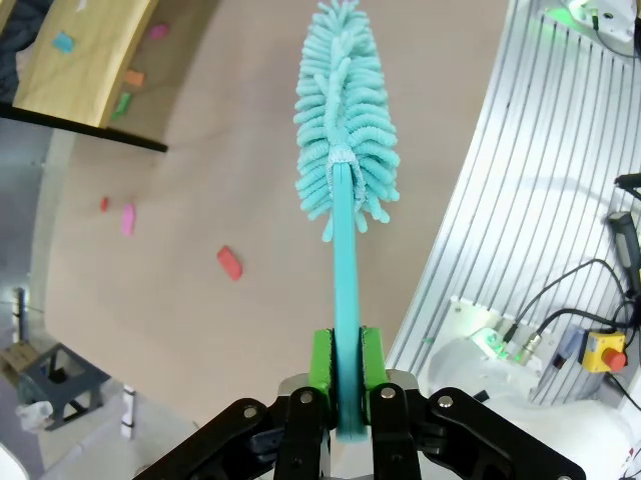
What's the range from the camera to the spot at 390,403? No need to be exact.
About 10 cm.
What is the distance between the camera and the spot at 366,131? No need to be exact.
Looks like 18 cm.
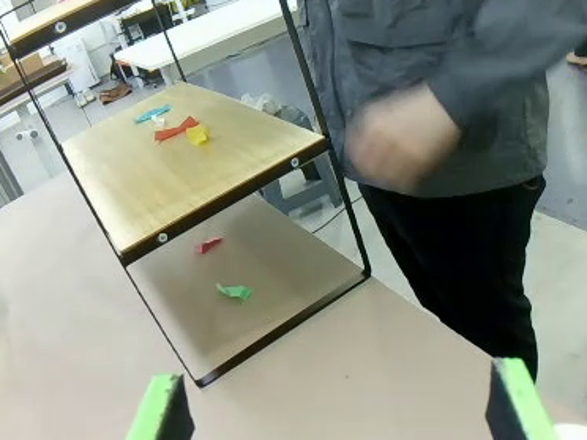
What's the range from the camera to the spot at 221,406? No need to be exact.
About 49 cm.
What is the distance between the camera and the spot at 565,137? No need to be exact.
Looks like 223 cm.
